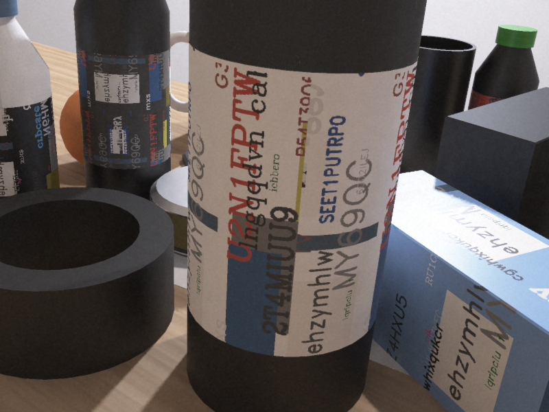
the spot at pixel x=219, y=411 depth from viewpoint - 27.6cm
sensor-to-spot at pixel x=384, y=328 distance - 32.1cm
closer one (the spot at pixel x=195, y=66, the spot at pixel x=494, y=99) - the spot at pixel x=195, y=66
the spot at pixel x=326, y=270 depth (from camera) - 23.8cm
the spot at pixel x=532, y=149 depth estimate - 34.3cm
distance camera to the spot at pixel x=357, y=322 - 26.0cm
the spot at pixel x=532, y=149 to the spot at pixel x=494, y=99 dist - 17.6cm
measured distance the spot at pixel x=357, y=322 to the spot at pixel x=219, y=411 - 7.3cm
